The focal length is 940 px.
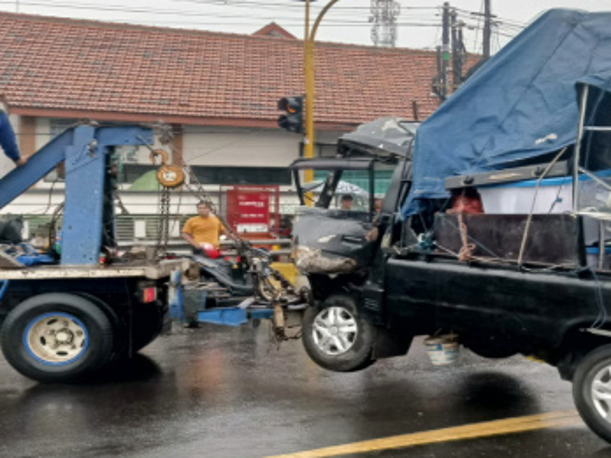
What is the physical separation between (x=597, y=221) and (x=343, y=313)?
90.3 inches

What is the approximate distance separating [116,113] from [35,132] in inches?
65.2

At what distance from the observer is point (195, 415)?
21.9 ft

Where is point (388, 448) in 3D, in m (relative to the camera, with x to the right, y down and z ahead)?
(0.51, 1.35, 5.77)

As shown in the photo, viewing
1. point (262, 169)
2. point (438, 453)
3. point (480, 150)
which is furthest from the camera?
point (262, 169)

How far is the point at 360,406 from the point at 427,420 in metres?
0.60

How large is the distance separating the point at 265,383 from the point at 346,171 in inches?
78.1

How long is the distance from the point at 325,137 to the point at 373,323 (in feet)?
46.2

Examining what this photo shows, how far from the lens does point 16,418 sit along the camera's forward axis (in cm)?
665

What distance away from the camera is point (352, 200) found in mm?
8513

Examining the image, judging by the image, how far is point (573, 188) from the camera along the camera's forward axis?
6154 millimetres

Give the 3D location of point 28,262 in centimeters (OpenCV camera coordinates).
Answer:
(-253, 31, 851)

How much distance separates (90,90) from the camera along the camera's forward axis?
743 inches

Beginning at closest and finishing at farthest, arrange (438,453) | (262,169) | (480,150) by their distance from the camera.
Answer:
(438,453) < (480,150) < (262,169)

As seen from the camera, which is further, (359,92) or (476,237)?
(359,92)

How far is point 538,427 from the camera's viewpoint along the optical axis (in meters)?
6.30

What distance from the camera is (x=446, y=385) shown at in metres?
7.67

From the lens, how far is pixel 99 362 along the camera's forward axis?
7824mm

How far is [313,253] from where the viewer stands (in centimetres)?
746

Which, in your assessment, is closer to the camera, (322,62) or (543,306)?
(543,306)

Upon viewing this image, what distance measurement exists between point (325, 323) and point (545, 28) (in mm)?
2821

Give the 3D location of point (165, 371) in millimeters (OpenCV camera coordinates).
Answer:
(-1258, 1280, 8395)
